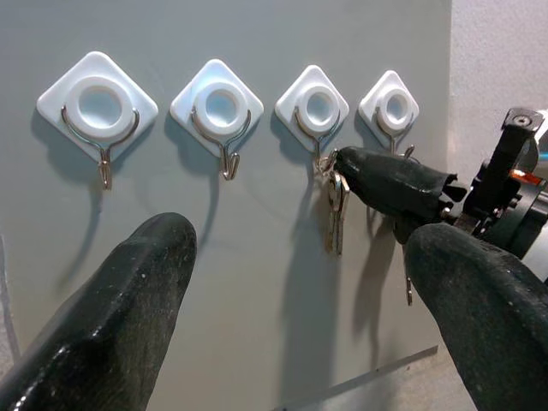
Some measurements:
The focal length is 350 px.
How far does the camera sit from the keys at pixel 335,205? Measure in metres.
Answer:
0.227
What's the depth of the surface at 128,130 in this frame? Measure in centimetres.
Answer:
16.6
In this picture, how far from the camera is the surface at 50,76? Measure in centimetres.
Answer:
15.4
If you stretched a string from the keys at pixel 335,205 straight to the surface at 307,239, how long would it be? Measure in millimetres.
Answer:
28
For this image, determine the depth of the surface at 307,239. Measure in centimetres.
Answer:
22.4
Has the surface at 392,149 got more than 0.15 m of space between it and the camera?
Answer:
Yes.
